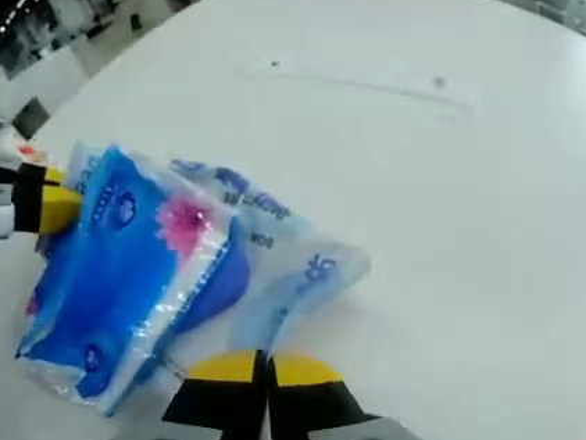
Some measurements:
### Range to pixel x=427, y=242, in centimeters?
17.6 centimeters

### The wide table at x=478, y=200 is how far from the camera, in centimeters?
18.5 centimeters

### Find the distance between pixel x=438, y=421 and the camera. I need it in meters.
0.117 meters

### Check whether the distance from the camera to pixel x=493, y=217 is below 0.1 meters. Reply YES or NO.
NO

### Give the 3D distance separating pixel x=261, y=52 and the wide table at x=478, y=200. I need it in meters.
0.337 meters

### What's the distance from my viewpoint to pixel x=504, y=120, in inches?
8.8 inches

